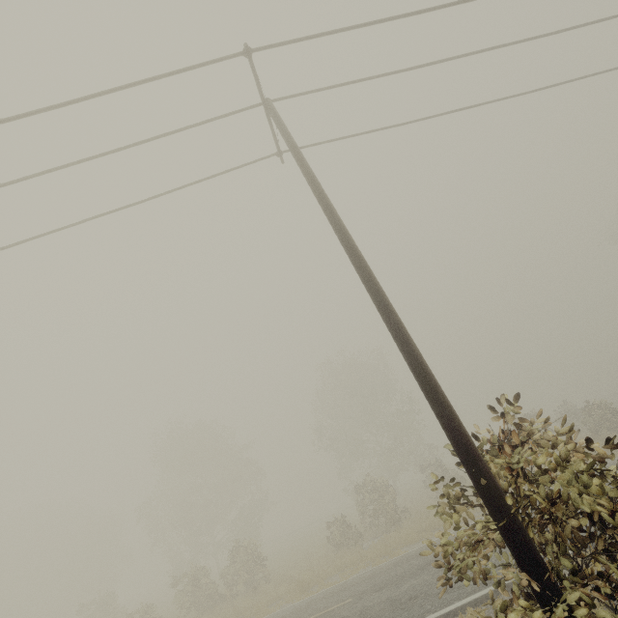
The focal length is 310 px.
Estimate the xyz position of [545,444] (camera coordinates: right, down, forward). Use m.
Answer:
(2.82, 1.62, 3.69)

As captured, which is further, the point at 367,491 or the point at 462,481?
the point at 462,481

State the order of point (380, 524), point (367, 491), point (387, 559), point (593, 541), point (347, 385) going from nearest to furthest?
point (593, 541), point (387, 559), point (367, 491), point (380, 524), point (347, 385)

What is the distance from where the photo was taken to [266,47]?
693 centimetres

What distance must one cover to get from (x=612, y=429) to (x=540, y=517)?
2499 cm

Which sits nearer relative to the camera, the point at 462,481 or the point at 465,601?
the point at 465,601

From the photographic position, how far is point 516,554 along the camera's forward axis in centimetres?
338

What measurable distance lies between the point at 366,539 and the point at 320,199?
25.5 m

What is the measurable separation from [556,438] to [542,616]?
1.82 m

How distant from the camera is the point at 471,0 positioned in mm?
6973

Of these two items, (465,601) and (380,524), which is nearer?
(465,601)

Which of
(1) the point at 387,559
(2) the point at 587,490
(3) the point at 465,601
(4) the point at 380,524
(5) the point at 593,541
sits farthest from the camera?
(4) the point at 380,524

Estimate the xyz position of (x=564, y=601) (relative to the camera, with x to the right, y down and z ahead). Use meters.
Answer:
(2.59, 2.97, 3.14)

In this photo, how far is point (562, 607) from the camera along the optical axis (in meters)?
2.80

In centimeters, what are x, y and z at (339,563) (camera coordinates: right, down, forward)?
(169, 1413, 1716)
